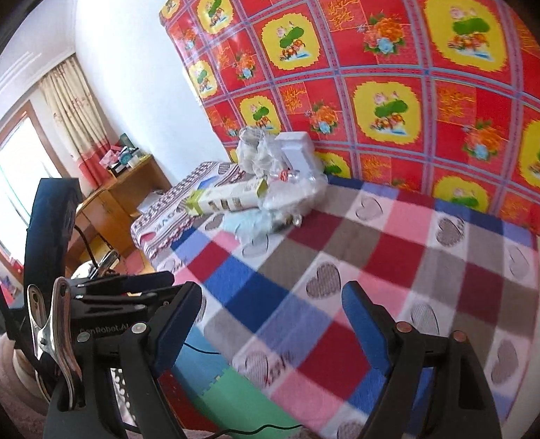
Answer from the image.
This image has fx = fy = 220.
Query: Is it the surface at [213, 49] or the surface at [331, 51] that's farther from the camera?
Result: the surface at [213, 49]
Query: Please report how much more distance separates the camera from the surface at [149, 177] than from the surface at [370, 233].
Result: 50.7 in
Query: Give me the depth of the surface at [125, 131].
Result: 59.5 in
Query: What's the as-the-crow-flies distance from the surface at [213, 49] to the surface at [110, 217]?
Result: 75.6 in
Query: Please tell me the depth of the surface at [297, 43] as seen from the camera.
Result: 10.9 in
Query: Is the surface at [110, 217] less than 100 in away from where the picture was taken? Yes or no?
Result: yes
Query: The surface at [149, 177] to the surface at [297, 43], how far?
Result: 66.9 in
